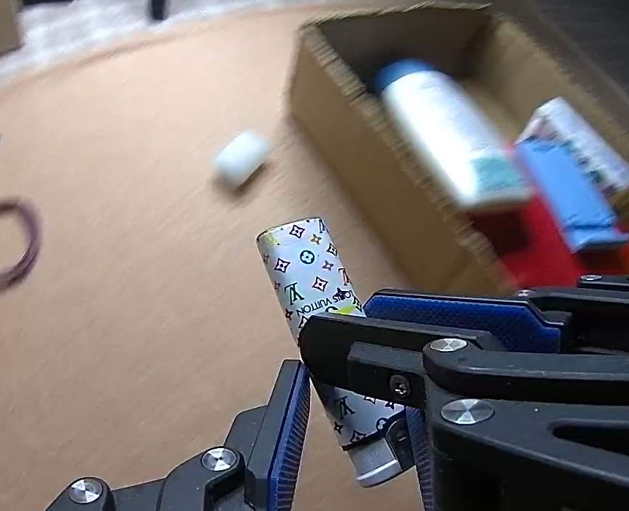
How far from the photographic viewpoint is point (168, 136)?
0.249 meters

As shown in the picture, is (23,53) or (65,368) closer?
(65,368)

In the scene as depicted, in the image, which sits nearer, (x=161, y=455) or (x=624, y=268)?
(x=161, y=455)

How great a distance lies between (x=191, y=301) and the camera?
0.204 metres

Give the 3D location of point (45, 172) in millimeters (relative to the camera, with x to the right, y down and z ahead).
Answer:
(-156, -47, 223)

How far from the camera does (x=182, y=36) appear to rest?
0.299 meters

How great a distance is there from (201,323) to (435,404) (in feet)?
0.514

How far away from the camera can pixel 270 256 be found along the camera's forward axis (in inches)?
5.13

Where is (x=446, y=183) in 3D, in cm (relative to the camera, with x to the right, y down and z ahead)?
(5.7, -3.2, 18.8)

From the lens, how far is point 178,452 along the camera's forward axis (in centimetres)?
17.0

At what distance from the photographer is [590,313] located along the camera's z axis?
0.290ft

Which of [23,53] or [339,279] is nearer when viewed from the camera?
[339,279]

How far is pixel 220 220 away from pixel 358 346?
14.8cm

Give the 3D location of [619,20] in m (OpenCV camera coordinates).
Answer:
(0.501, -0.400, 0.551)

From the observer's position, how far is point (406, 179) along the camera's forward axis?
186 millimetres

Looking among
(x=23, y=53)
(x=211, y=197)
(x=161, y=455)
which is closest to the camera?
(x=161, y=455)

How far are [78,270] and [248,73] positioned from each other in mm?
171

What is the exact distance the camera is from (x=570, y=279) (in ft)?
0.602

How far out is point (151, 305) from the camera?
200 millimetres

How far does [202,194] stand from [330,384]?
15.4cm

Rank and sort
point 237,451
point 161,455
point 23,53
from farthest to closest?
point 23,53 → point 161,455 → point 237,451

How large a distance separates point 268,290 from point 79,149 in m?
0.143

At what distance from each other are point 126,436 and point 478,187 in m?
0.183
